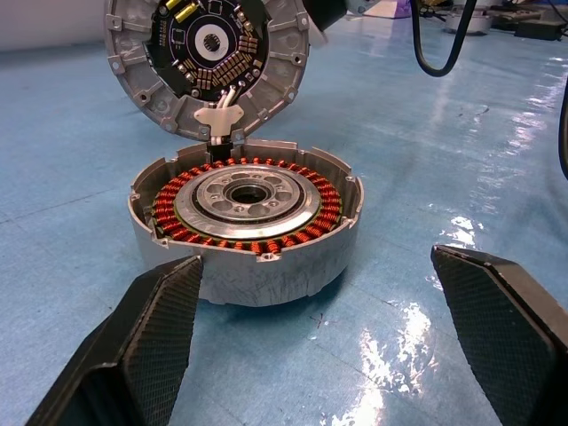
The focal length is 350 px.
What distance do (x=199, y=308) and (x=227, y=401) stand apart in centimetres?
3.6

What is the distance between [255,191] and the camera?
148mm

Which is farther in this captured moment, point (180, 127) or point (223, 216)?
point (180, 127)

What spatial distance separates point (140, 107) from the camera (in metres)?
0.154

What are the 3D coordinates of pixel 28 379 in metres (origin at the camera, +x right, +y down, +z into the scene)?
(-0.075, 0.048, 0.102)

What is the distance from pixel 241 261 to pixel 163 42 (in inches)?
4.25

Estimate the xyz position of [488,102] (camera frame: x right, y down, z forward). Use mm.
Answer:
(203, -113, 344)

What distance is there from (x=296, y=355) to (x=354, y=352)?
1.9 centimetres

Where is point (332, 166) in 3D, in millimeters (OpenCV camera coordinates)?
(22, -23, 160)

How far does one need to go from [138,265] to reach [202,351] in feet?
0.164

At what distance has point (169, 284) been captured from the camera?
0.081 meters

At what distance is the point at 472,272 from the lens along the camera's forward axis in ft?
0.272

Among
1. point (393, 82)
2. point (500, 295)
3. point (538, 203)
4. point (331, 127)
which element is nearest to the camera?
point (500, 295)

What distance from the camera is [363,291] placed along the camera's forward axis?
0.137m

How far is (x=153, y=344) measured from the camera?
0.070 m

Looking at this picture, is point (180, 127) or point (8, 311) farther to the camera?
point (180, 127)

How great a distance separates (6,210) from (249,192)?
0.118 meters

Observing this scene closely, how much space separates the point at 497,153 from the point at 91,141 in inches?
10.98

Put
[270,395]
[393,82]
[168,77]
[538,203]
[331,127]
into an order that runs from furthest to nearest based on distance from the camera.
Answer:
[393,82] → [331,127] → [538,203] → [168,77] → [270,395]

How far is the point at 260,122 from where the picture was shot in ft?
0.555

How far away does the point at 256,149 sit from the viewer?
0.564 ft

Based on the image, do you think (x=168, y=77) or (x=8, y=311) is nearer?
(x=8, y=311)

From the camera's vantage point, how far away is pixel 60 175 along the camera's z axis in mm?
190
